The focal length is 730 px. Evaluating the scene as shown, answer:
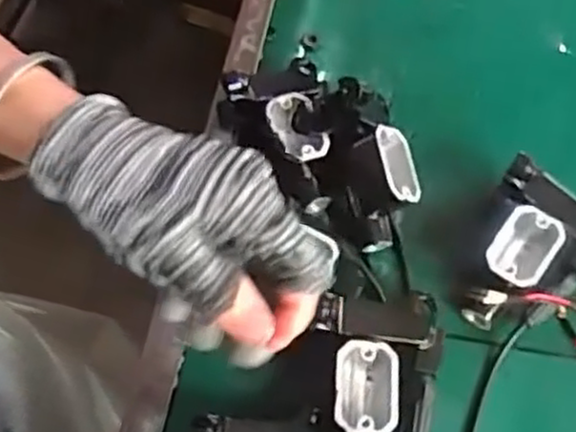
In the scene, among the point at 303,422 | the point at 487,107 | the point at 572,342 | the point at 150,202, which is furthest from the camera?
the point at 487,107

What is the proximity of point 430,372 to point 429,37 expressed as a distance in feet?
0.69

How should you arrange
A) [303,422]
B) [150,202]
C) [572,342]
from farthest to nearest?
1. [572,342]
2. [303,422]
3. [150,202]

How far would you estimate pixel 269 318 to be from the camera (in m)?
0.26

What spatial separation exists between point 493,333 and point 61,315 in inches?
12.26

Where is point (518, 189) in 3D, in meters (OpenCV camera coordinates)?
(0.113, -0.013, 0.361)

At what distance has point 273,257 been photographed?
265mm

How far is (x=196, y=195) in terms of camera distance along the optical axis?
0.26 meters

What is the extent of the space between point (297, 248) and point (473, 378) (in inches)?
5.52

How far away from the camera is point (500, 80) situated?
426 millimetres

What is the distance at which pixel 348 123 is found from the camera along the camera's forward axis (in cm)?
36.9

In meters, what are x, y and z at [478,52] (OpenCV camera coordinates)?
(0.112, -0.096, 0.437)

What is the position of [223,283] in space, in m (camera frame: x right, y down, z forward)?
(-0.023, 0.024, 0.257)

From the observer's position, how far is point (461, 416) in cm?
34.5

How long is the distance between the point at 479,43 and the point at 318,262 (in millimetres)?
231

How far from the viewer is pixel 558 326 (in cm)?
35.9

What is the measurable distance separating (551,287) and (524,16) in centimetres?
17.8

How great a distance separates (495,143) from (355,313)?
0.466 ft

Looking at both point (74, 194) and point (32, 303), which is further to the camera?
point (32, 303)

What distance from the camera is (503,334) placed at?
0.36m

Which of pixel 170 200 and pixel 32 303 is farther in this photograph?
pixel 32 303

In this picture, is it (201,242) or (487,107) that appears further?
(487,107)

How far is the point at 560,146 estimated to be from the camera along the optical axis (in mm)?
405
